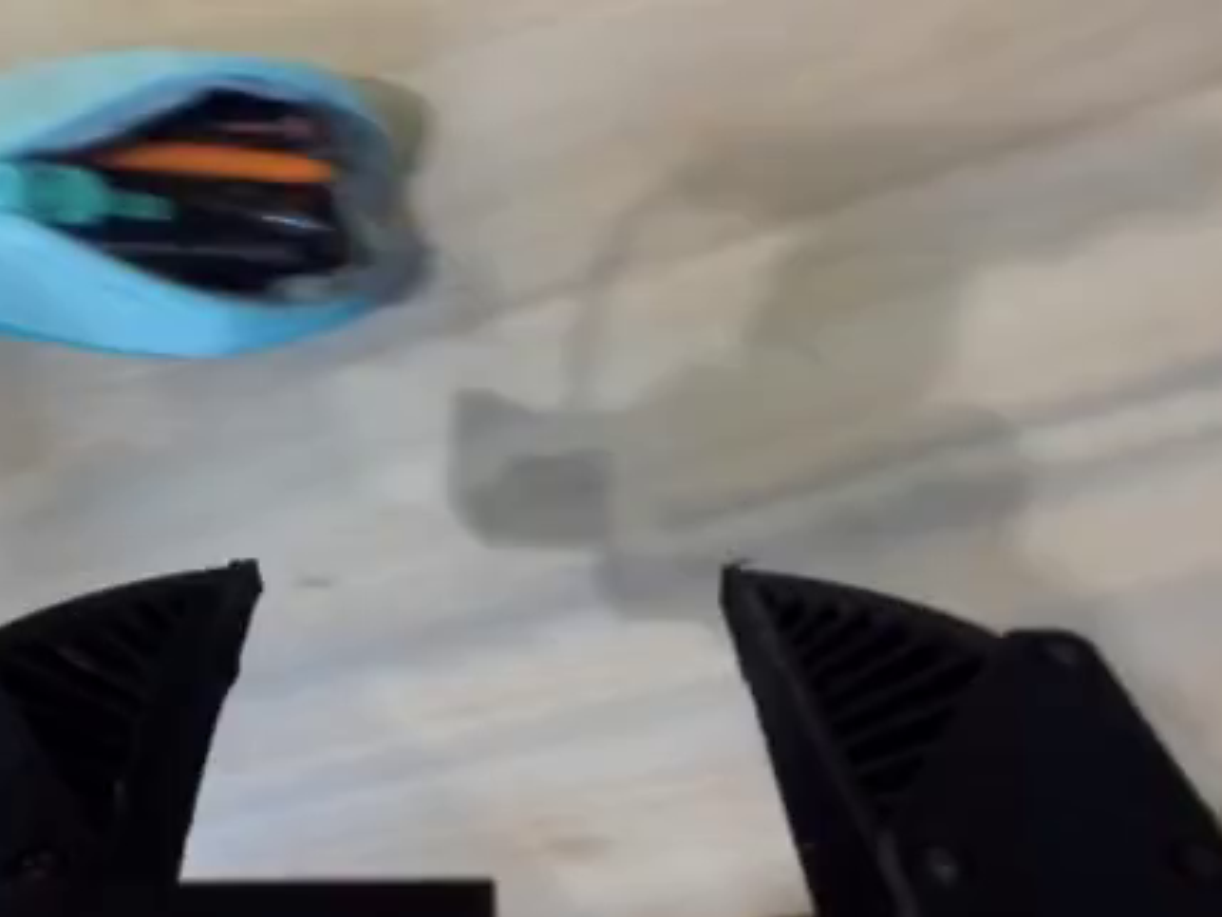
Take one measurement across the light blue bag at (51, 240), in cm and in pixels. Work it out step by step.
Real size: about 9.0 cm
Opposite edges: (51, 64), (51, 340)
Size in the image = 340 - 64 = 276 px
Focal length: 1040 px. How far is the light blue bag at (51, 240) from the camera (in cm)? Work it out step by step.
Distance = focal length * real size / size in the image = 1040 * 9.0 / 276 = 33.9 cm
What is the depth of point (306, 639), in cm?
41.1
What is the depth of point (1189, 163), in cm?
32.7
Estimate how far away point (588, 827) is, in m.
0.402
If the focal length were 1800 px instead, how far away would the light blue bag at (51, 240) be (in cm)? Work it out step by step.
Distance = focal length * real size / size in the image = 1800 * 9.0 / 276 = 58.7 cm
